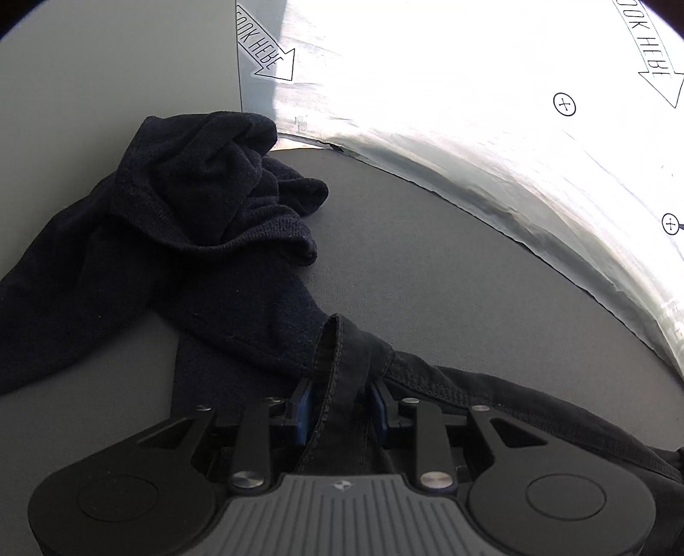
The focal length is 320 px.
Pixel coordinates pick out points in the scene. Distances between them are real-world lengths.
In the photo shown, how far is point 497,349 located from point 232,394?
204 millimetres

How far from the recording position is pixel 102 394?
0.577 feet

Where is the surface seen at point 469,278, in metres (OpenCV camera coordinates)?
(0.123, -0.033, 0.288)

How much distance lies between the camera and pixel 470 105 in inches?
12.06

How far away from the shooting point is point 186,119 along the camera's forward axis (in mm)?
217

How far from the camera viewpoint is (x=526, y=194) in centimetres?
33.5

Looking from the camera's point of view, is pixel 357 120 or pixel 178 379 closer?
pixel 178 379

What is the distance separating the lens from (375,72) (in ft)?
1.062

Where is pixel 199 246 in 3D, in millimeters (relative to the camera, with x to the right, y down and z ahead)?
(-97, -46, 203)

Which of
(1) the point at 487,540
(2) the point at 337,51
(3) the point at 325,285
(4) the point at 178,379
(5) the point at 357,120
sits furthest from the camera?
(5) the point at 357,120

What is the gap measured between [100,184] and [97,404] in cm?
19.3

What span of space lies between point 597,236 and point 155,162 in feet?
1.558

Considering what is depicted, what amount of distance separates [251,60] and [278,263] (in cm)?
29.8

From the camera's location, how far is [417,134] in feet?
1.215

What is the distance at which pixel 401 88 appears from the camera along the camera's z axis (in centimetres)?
33.0

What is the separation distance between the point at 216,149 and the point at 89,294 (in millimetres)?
150

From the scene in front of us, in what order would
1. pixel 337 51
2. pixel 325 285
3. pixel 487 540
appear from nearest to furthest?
pixel 487 540 < pixel 325 285 < pixel 337 51

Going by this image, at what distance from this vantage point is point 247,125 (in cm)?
22.3

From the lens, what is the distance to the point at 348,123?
0.393 m

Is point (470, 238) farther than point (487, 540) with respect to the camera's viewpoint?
Yes

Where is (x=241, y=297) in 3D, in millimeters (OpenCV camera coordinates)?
(-68, -11, 214)

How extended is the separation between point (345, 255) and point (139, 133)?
0.218 m

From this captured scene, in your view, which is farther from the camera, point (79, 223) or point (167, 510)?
point (79, 223)
